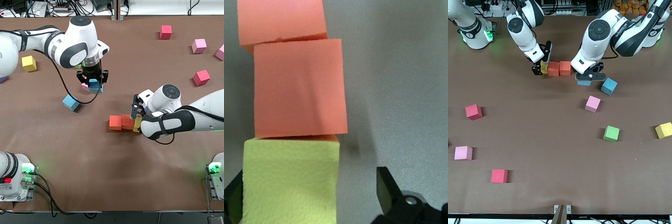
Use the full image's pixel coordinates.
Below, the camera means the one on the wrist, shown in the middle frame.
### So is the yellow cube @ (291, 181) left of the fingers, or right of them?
left

